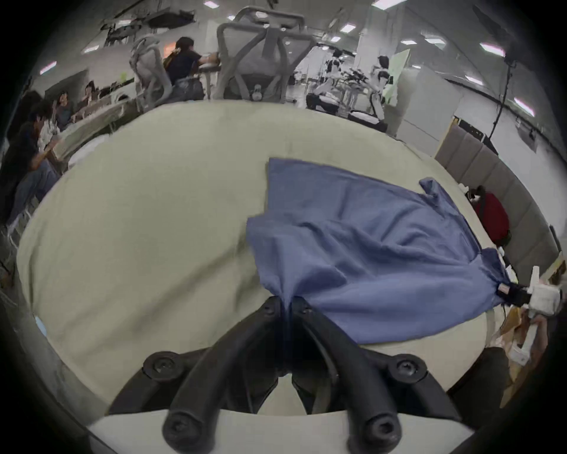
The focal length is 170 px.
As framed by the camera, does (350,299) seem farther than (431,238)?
No

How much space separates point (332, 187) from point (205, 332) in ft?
0.88

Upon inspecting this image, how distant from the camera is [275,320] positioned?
8.1 cm

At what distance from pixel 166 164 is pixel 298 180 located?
26.5 cm

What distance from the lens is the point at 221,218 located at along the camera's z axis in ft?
0.68

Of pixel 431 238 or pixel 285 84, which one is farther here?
pixel 285 84

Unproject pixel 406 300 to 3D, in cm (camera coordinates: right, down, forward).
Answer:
(14.0, 8.3, 14.6)

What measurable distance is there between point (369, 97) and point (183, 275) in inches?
135.92

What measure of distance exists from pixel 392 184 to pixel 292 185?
259 millimetres

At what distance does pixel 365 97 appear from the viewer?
7.677 ft

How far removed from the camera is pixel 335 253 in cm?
17.5

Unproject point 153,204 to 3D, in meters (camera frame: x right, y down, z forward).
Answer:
(-0.196, -0.035, 0.202)

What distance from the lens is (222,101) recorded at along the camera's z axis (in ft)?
2.33

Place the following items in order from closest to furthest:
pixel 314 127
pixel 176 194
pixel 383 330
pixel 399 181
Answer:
pixel 383 330 < pixel 176 194 < pixel 399 181 < pixel 314 127

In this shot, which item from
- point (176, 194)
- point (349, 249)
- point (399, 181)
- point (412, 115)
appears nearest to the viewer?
point (349, 249)

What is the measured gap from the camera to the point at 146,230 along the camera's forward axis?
0.561 ft

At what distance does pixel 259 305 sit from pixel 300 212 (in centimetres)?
12.4

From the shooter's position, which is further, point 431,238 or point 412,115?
point 412,115

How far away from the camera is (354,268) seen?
0.552 feet

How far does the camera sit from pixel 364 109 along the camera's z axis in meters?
2.47

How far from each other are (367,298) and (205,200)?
23.7cm

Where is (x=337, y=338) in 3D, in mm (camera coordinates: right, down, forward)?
(25, 51, 64)

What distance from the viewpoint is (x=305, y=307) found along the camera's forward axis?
3.58 inches
